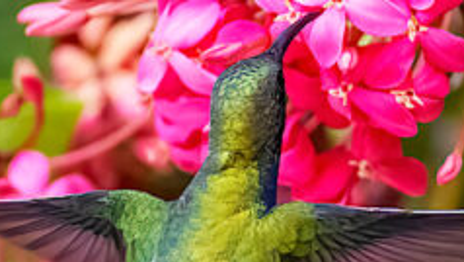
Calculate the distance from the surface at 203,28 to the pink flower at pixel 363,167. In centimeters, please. Estimated: 3.2 cm.
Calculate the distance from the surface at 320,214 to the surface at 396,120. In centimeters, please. Estimated: 2.0 cm.
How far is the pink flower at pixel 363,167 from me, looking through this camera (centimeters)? The depth is 22.8 cm.
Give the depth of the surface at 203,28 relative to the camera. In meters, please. It's 0.218 m away.
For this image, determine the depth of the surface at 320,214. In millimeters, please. Maybe 208 mm.
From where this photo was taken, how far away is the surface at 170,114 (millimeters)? Roughly 230 mm.
